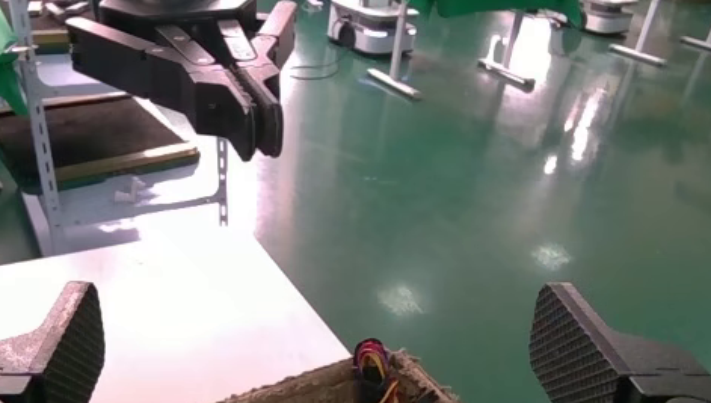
Q: How far is the surface at 634,316 beyond the surface at 104,145 as seen from the camera?
A: 1.6 feet
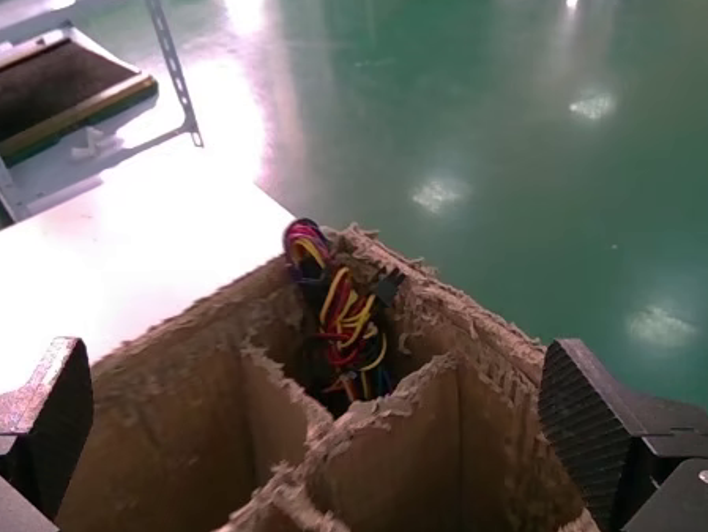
Q: How far is the surface at 480,37 beyond the surface at 341,174 as seen from the camera?
A: 2.3 feet
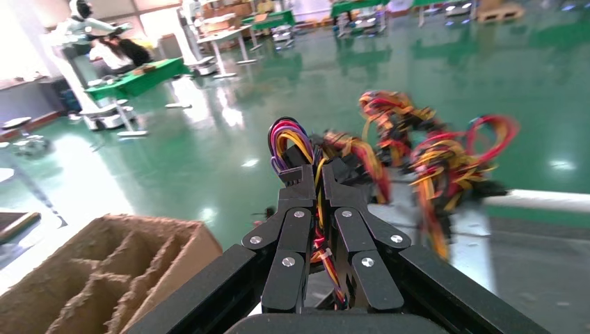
Q: How far is the surface at 456,44 beyond the surface at 63,282 as seen from the camera?
A: 14.3 feet
